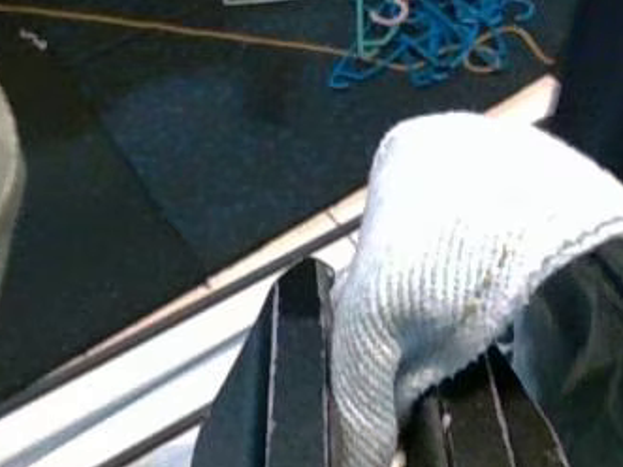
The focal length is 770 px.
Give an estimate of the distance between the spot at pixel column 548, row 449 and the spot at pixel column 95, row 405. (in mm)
About 887 millimetres
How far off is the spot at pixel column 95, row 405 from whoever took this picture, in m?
About 0.898 metres
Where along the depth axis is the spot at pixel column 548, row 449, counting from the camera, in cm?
About 7.2 centimetres
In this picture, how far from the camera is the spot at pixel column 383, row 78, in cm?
About 116.8 centimetres
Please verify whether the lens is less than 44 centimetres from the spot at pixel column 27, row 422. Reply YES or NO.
NO
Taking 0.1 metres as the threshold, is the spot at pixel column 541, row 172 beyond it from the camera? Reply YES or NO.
NO
